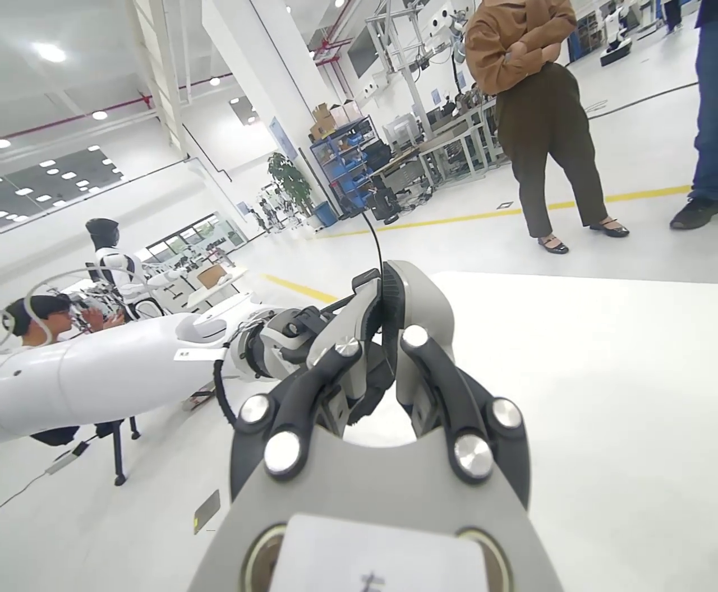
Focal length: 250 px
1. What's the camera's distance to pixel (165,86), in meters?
Approx. 4.49 m
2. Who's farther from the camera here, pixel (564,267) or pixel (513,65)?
Pixel (564,267)
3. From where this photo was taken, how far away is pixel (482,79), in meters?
Approx. 1.21 m
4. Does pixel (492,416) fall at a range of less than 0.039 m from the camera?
No
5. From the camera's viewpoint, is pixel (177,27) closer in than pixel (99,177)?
Yes
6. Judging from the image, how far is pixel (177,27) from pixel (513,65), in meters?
Approx. 5.70 m
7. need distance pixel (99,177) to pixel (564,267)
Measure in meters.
Approx. 7.45 m
